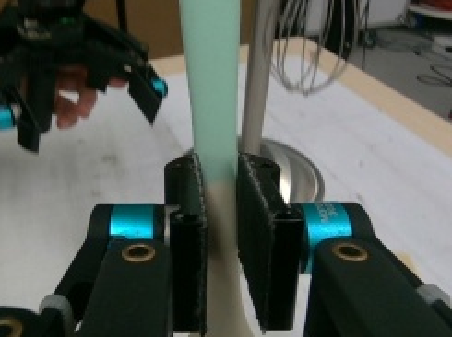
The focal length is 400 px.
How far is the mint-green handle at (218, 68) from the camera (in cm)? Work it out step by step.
True size ≈ 1.2 cm
Endpoints: (187, 68), (237, 68)
Size in pixels = 237 − 187 = 50 px
Depth = focal length × true size ÷ size in pixels = 400 × 1.2 ÷ 50 = 9.6 cm
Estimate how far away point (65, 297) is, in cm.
6.4
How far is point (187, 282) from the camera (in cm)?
7.6
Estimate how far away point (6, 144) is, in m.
0.466
